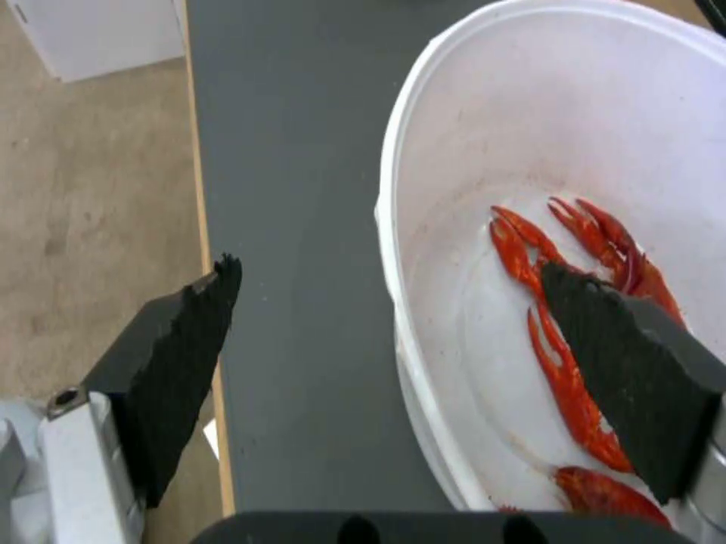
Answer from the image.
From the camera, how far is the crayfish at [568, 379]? 20.2 cm.
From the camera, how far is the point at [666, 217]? 21.8 cm.
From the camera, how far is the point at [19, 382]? 88.3 cm.
